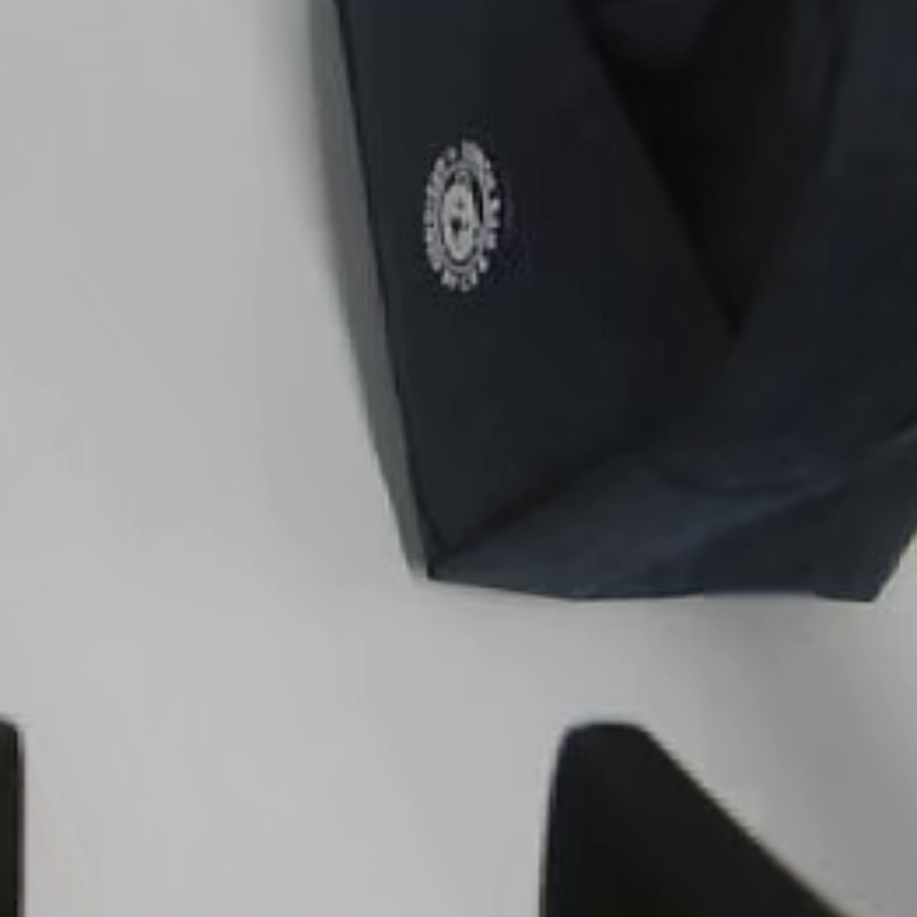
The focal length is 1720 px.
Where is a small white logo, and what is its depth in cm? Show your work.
Pixel: (463, 215)
Edges: (462, 145), (462, 292)
Span in the image = 292 - 145 = 147 px
Physical span ≈ 3.3 cm
Distance = focal length * physical span / span in the image = 1720 * 3.3 / 147 = 38.6 cm
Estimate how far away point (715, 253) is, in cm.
31.1
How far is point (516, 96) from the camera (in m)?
0.360
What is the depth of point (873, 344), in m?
0.302
